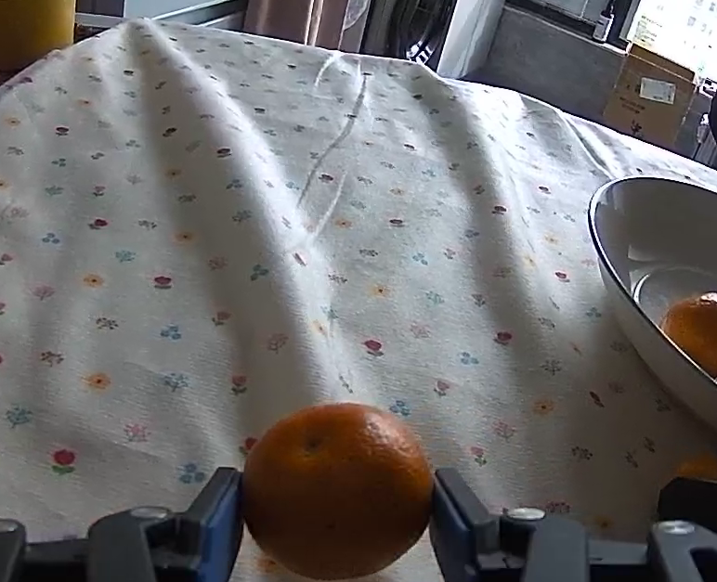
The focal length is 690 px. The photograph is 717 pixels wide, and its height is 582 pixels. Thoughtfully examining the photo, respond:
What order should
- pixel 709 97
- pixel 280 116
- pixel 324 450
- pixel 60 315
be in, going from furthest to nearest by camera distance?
pixel 709 97 > pixel 280 116 > pixel 60 315 > pixel 324 450

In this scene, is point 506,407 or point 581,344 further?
point 581,344

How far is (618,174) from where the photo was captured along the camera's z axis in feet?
1.472

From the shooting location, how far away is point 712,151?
120.4cm

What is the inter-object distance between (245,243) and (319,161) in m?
0.104

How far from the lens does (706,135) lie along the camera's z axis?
1.250 m

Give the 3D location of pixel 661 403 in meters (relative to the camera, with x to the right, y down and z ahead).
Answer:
(0.123, 0.045, 0.259)

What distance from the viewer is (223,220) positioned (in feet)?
0.912

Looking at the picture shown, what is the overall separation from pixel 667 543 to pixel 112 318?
19.2 cm

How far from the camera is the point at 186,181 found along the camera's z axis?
1.002 ft

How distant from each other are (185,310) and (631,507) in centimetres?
17.0

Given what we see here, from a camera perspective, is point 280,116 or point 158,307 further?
point 280,116

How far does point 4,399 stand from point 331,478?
0.121 meters

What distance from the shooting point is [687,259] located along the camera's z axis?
0.344 meters

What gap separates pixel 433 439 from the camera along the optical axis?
0.221 metres

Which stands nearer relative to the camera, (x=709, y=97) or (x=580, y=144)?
(x=580, y=144)

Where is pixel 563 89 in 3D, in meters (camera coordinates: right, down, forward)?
(0.843, -0.832, 2.678)

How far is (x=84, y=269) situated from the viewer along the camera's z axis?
0.801 feet

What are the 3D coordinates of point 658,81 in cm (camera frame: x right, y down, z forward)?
(107.5, -75.8, 223.7)

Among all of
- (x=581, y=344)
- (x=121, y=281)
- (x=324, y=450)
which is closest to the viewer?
(x=324, y=450)

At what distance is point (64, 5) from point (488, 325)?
0.329 metres

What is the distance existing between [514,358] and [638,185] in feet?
0.460

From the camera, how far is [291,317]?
0.775ft
